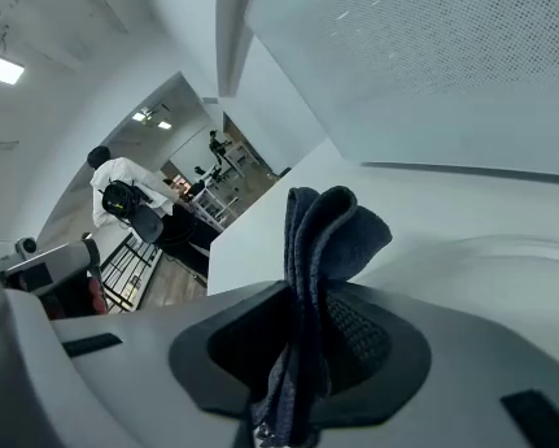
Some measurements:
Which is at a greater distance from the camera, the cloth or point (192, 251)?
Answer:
Checking the cloth against point (192, 251), the farther from the camera turns out to be point (192, 251).
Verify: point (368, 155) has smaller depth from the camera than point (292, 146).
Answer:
Yes
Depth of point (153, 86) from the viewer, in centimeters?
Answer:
The estimated depth of point (153, 86) from the camera is 201 cm.
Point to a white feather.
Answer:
No white feather in view, so I can't say.
